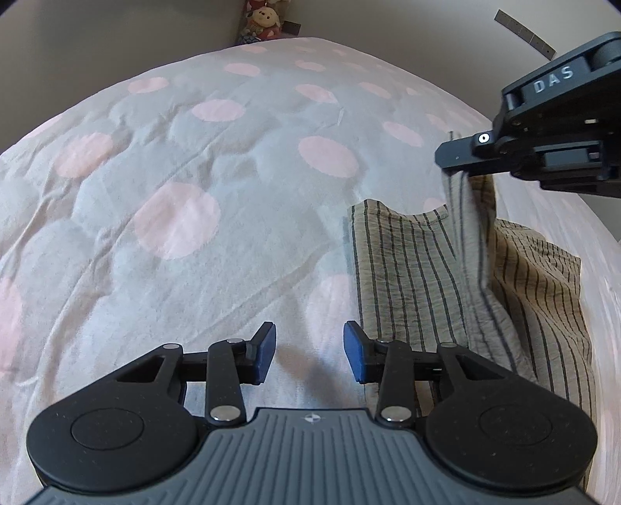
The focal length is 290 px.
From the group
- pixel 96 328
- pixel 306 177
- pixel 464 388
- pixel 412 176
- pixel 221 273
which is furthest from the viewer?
pixel 412 176

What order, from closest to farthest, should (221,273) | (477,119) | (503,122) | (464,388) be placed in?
(464,388), (503,122), (221,273), (477,119)

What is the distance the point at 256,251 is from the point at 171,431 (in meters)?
0.158

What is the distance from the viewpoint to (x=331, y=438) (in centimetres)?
5.1

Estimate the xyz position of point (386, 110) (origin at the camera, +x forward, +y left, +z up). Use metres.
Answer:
(0.449, -0.132, 0.246)

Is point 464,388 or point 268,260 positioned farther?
point 268,260

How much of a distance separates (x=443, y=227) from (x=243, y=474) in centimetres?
25.1

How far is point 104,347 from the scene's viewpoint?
130mm

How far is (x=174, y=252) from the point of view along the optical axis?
0.600 ft

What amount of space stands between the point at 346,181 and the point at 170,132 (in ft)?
0.635

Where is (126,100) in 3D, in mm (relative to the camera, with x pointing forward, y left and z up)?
(290, 246, 205)

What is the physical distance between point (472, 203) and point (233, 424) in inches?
6.27

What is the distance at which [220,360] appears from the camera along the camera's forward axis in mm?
86

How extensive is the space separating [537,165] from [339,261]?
0.512 ft

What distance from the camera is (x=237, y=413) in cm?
5.9

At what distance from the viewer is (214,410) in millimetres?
60

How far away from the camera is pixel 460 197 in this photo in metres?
0.151

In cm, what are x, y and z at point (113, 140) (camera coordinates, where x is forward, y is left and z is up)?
(23.6, 20.5, 11.8)

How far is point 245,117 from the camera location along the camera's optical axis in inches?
12.34

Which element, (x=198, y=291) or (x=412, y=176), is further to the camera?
(x=412, y=176)

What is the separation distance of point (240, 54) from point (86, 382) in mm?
615

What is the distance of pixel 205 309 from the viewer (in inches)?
6.53

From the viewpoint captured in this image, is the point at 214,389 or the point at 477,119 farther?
the point at 477,119
